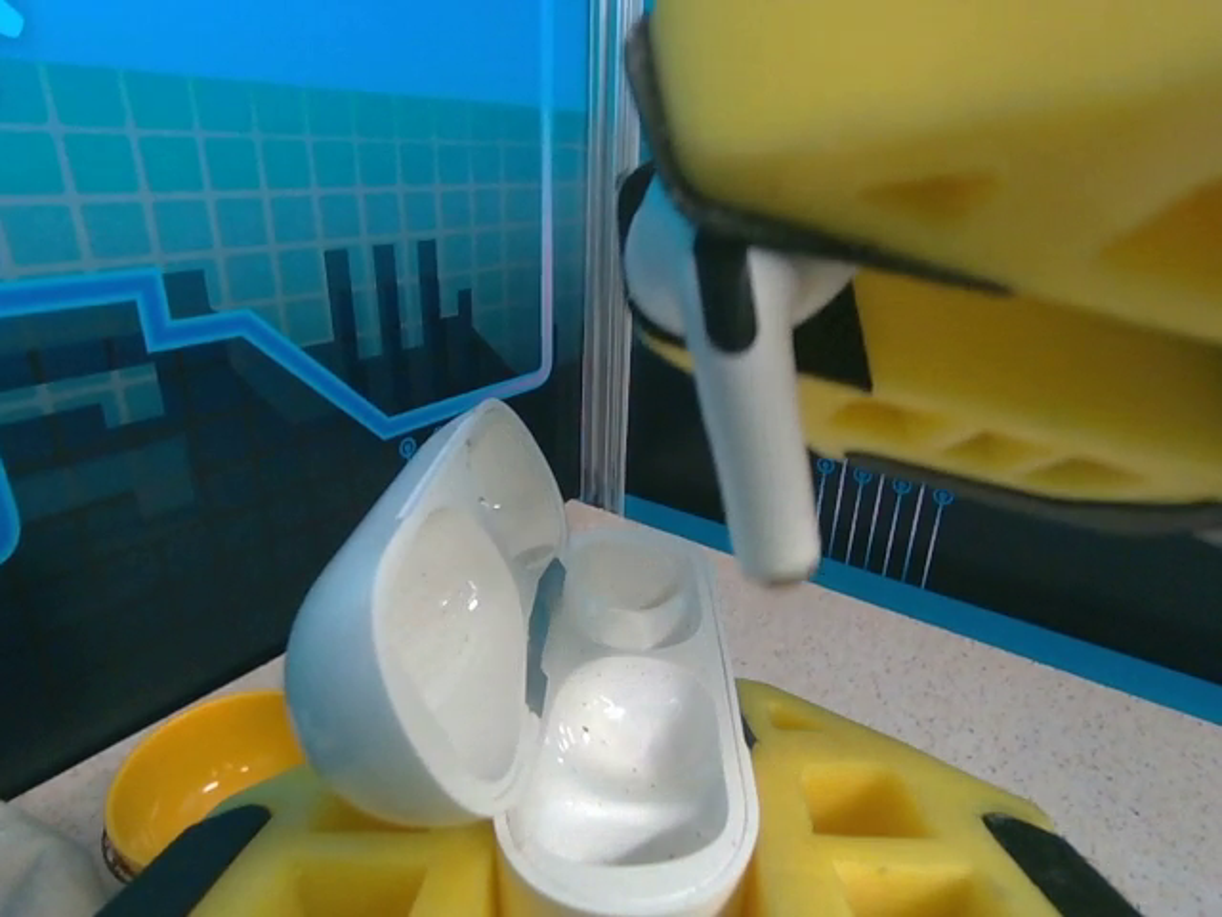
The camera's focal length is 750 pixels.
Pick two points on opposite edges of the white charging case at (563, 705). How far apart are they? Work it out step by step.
Real size ≈ 3.9 cm
Endpoints: (346, 543), (753, 847)
Apparent size = √((753 − 346)² + (847 − 543)²) = 508 px
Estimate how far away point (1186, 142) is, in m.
0.030
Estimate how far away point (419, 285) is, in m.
0.609
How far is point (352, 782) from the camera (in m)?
0.052
